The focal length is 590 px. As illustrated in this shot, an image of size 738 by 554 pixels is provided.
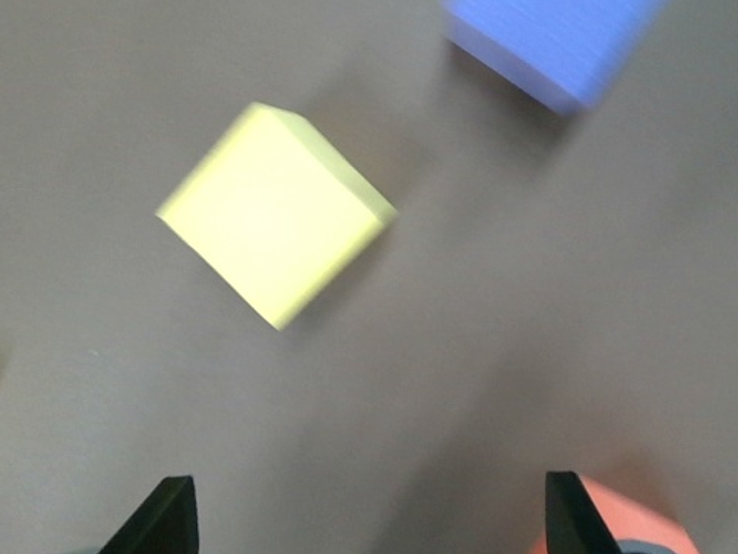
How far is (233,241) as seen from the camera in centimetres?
21.9

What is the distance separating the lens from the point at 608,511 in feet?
0.913

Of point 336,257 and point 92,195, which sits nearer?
point 336,257

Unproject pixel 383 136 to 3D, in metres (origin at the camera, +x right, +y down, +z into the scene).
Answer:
(0.007, -0.065, 0.274)

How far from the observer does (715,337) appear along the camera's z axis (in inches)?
10.67

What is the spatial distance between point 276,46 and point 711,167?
0.206 m

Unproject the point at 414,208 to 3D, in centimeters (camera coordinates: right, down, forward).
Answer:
(2.2, -3.2, 27.9)

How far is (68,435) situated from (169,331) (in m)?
0.087

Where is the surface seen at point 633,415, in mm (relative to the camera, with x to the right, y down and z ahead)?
(131, 69, 284)

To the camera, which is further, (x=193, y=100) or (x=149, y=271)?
(x=149, y=271)

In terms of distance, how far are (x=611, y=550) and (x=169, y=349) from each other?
250 mm

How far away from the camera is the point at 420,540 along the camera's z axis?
31.5cm

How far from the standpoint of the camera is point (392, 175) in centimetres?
27.7

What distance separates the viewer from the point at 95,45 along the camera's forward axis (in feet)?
0.935

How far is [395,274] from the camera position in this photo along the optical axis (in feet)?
0.940

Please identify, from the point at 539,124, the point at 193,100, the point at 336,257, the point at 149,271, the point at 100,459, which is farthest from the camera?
the point at 100,459

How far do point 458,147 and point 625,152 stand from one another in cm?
7.6

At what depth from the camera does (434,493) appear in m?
0.308

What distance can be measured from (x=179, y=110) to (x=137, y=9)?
49 millimetres

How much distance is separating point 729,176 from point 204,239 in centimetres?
22.9

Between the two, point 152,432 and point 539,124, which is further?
point 152,432

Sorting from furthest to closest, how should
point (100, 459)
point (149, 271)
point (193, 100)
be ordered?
point (100, 459)
point (149, 271)
point (193, 100)

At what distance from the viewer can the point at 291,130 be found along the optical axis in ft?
0.699
